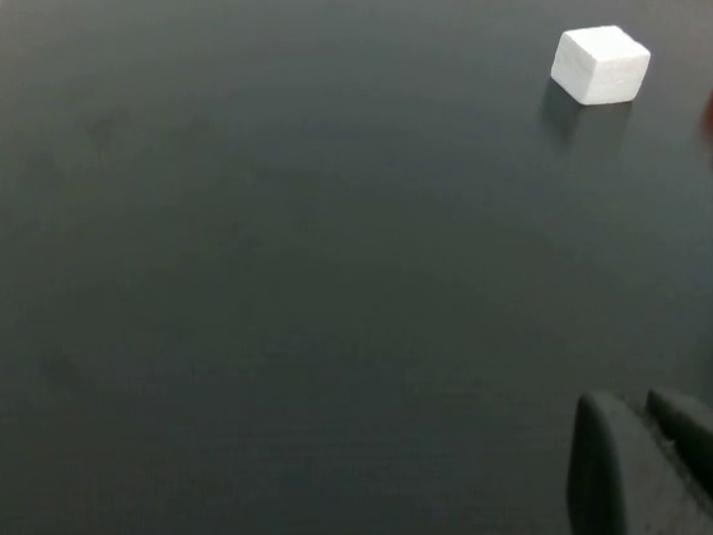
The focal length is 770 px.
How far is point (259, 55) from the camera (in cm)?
42.5
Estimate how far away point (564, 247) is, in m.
0.31
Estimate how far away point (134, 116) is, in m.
0.36
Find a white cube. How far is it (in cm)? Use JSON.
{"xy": [601, 64], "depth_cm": 39.8}
